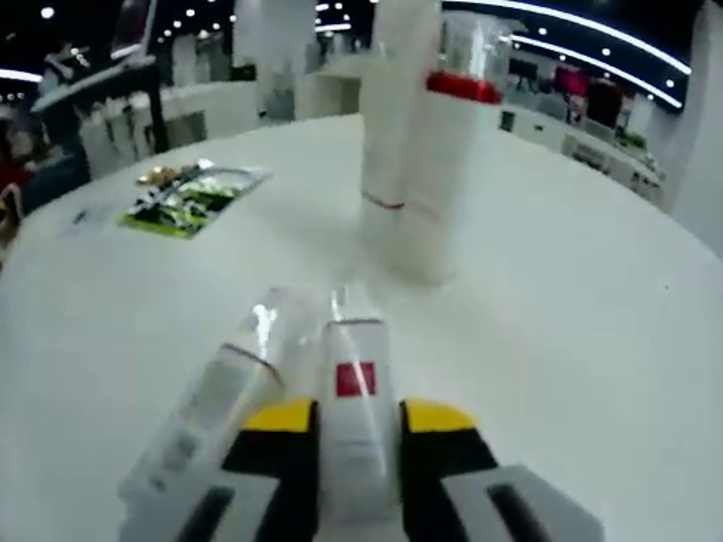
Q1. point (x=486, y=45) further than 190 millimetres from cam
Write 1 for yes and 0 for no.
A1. 0

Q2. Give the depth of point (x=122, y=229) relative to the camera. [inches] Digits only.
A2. 8.9

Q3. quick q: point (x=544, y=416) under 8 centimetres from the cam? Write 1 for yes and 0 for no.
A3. 0

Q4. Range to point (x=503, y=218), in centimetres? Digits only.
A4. 29.3

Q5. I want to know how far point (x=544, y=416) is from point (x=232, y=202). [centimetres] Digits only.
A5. 30.4

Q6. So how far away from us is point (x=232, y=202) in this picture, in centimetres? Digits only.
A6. 27.1

